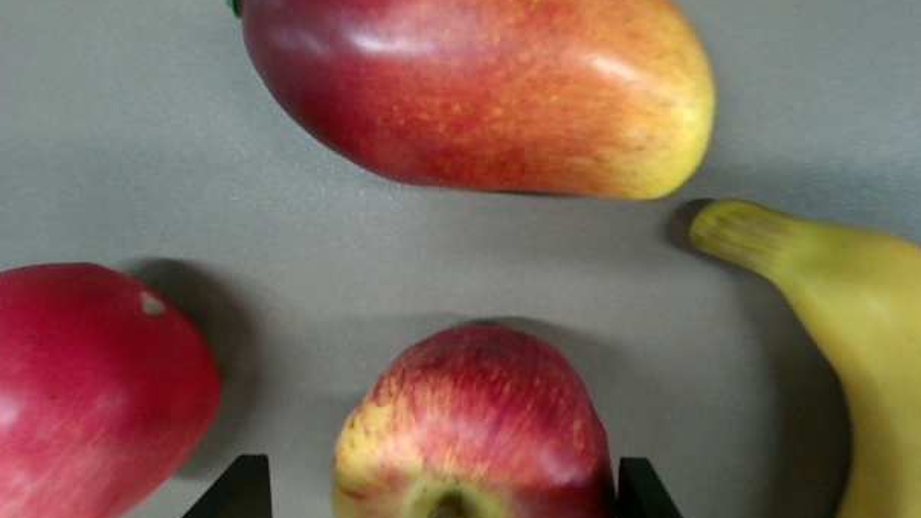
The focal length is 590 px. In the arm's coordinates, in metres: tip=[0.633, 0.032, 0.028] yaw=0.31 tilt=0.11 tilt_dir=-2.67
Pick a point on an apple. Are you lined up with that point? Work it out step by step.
Apple: pixel (468, 476)
Going straight down, the gripper lands at: (443, 490)
Error right in the image ≈ 0.011 m
Error up in the image ≈ 0.019 m
Image right, in the arm's axes = (cos(yaw), sin(yaw)) = (cos(0.31), sin(0.31)) = (0.952, 0.305)
Image up, in the arm's axes = (-sin(yaw), cos(yaw)) = (-0.305, 0.952)
Move = error right × image right + error up × image up = 0.011 × (0.952, 0.305) + 0.019 × (-0.305, 0.952) = (0.005, 0.021) m
Target = tip + move = (0.633, 0.032) + (0.005, 0.021) = (0.638, 0.053) m
Length of the move = √(0.005² + 0.021²) = 0.022 m
Lined up (within 0.02 m)? 0.022 ≥ 0.02, so no
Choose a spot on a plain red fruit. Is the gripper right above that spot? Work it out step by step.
Plain red fruit: pixel (80, 398)
Going straight down, the gripper lands at: (443, 490)
Error right in the image ≈ -0.084 m
Error up in the image ≈ 0.034 m
Image right, in the arm's axes = (cos(yaw), sin(yaw)) = (cos(0.31), sin(0.31)) = (0.952, 0.305)
Image up, in the arm's axes = (-sin(yaw), cos(yaw)) = (-0.305, 0.952)
Move = error right × image right + error up × image up = -0.084 × (0.952, 0.305) + 0.034 × (-0.305, 0.952) = (-0.090, 0.007) m
Target = tip + move = (0.633, 0.032) + (-0.090, 0.007) = (0.543, 0.039) m
Length of the move = √((-0.090)² + 0.007²) = 0.090 m
Lined up (within 0.02 m)? 0.090 ≥ 0.02, so no
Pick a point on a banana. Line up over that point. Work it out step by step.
Banana: pixel (888, 352)
Going straight down, the gripper lands at: (443, 490)
Error right in the image ≈ 0.116 m
Error up in the image ≈ 0.041 m
Image right, in the arm's axes = (cos(yaw), sin(yaw)) = (cos(0.31), sin(0.31)) = (0.952, 0.305)
Image up, in the arm's axes = (-sin(yaw), cos(yaw)) = (-0.305, 0.952)
Move = error right × image right + error up × image up = 0.116 × (0.952, 0.305) + 0.041 × (-0.305, 0.952) = (0.098, 0.074) m
Target = tip + move = (0.633, 0.032) + (0.098, 0.074) = (0.731, 0.106) m
Length of the move = √(0.098² + 0.074²) = 0.123 m
Lined up already (within 0.02 m)? 0.123 ≥ 0.02, so no
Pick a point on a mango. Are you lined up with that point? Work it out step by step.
Mango: pixel (476, 47)
Going straight down, the gripper lands at: (443, 490)
Error right in the image ≈ 0.015 m
Error up in the image ≈ 0.113 m
Image right, in the arm's axes = (cos(yaw), sin(yaw)) = (cos(0.31), sin(0.31)) = (0.952, 0.305)
Image up, in the arm's axes = (-sin(yaw), cos(yaw)) = (-0.305, 0.952)
Move = error right × image right + error up × image up = 0.015 × (0.952, 0.305) + 0.113 × (-0.305, 0.952) = (-0.020, 0.112) m
Target = tip + move = (0.633, 0.032) + (-0.020, 0.112) = (0.613, 0.144) m
Length of the move = √((-0.020)² + 0.112²) = 0.114 m
Lined up (within 0.02 m)? 0.114 ≥ 0.02, so no
